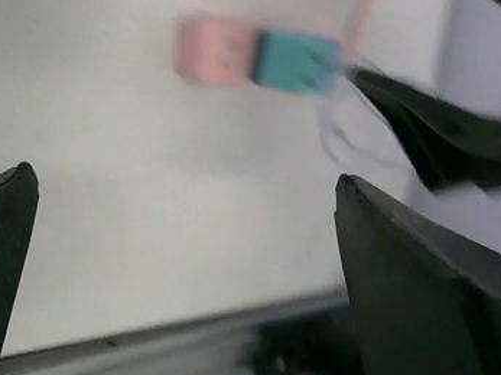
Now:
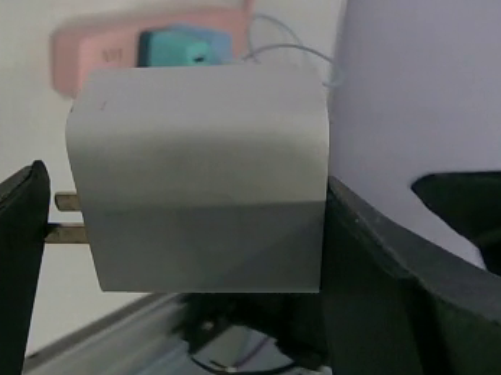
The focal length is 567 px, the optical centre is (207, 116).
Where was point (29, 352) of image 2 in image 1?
[113, 332]
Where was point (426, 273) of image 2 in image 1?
on the gripper
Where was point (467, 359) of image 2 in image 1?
on the gripper
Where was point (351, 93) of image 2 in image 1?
hidden
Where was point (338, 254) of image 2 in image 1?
on the gripper
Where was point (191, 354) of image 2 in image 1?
out of view
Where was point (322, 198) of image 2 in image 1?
on the gripper
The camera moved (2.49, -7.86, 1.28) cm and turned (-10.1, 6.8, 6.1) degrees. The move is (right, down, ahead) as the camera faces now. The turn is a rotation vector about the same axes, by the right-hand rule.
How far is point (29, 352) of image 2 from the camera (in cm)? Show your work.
Match in image 1: (113, 332)
Lens distortion: small
With the camera's turn undone = (113, 332) rotated by (10.1, -6.8, -6.1) degrees = (67, 239)
Shift in y = 239 - 352 = -113 px
Pixels from centre = 239 - 116 = 123 px
Depth = (focal length * move down - pixels from centre * move ahead) / shift = (567 * (-7.86) - 123 * 1.28) / (-113) = (-4456.62 - 157.44) / (-113) = -4614.06 / (-113) = 40.8 cm
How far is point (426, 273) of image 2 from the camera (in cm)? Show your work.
Match in image 1: it moves with the camera, so can't triangulate
Estimated depth ≈ 8.2 cm
